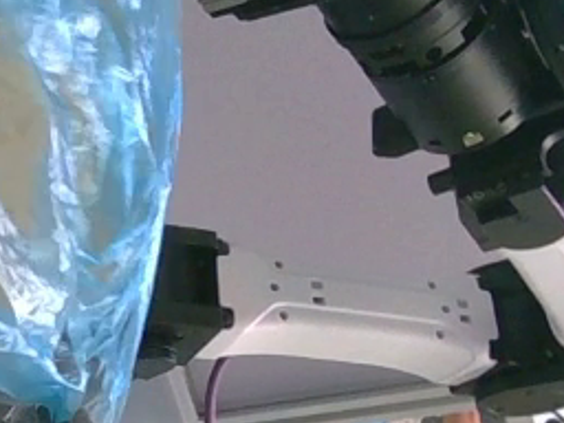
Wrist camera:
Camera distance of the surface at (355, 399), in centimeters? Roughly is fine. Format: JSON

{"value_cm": 93}

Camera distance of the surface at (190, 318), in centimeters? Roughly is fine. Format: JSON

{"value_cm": 56}

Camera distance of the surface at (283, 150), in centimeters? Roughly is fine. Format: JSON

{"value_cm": 85}

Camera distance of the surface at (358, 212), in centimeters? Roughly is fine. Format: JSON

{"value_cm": 87}

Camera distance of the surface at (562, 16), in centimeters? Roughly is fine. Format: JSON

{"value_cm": 38}

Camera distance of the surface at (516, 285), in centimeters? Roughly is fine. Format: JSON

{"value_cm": 64}

